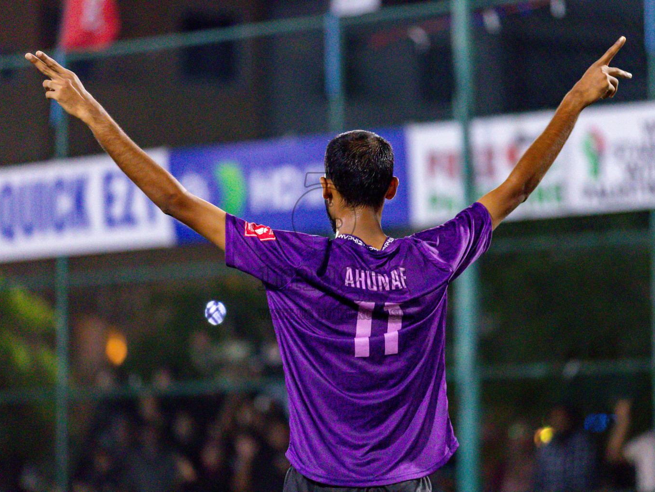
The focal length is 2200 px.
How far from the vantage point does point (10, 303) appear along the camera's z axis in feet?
96.8

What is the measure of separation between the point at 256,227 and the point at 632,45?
15.3m

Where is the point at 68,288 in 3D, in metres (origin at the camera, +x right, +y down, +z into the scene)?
(-2.52, 0.41, 21.41)

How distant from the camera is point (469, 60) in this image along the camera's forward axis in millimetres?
18138

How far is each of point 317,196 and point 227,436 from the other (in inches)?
114

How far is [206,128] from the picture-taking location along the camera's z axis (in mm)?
46474

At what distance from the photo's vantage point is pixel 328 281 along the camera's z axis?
5.45m

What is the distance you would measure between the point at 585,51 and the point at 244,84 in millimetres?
25669

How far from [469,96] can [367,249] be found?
40.9 ft

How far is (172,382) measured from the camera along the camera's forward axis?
29817mm

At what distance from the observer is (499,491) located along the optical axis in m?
19.7

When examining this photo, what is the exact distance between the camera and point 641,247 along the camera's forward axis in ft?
121

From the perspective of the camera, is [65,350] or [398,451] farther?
[65,350]

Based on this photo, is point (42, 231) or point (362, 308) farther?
point (42, 231)

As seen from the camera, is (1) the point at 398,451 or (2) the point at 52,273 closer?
(1) the point at 398,451

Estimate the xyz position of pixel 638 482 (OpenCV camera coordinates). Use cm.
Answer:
(249, 189, 1764)

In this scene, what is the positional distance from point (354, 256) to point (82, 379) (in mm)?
34371

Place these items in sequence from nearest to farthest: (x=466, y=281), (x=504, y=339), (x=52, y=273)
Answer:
1. (x=466, y=281)
2. (x=504, y=339)
3. (x=52, y=273)

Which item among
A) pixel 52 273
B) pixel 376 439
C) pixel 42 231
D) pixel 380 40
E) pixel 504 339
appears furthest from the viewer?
pixel 52 273

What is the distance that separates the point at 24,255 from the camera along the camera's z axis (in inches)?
823

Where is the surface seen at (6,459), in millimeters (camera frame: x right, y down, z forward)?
(-3606, 2399, 24789)

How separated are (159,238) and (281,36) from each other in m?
30.9

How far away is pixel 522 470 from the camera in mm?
19356
